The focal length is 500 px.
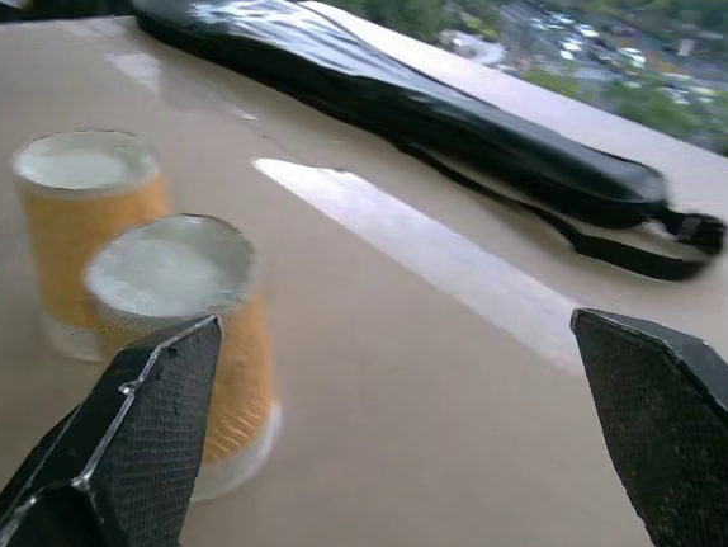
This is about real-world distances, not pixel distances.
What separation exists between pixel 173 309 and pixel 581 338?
10.4cm

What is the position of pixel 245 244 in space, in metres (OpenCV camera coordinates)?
(-0.039, -0.010, 0.162)

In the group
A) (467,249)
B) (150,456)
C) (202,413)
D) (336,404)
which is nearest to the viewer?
(150,456)

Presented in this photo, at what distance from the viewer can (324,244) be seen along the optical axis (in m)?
0.308

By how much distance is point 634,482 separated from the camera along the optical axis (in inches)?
3.20

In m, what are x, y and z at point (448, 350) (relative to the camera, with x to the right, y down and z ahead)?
(0.041, 0.038, 0.246)

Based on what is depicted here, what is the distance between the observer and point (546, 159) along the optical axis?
0.379m

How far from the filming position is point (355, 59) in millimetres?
480

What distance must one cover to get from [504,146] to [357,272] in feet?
0.598

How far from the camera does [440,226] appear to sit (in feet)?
1.116

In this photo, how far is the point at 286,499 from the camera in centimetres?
18.0

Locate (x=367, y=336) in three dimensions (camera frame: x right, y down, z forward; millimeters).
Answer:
(1, 31, 248)

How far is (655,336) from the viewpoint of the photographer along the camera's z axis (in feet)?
0.255

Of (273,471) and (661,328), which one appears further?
(273,471)

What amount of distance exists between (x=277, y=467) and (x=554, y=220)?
26.2cm

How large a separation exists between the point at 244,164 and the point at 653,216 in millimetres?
295

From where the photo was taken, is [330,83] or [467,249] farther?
[330,83]

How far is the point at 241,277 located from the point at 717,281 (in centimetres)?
30.7

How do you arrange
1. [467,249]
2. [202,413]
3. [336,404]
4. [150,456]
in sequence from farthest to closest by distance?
[467,249]
[336,404]
[202,413]
[150,456]

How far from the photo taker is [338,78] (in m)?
0.456

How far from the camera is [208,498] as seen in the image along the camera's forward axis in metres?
0.176

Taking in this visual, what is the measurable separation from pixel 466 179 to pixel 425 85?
114 mm

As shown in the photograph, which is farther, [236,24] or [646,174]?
[236,24]
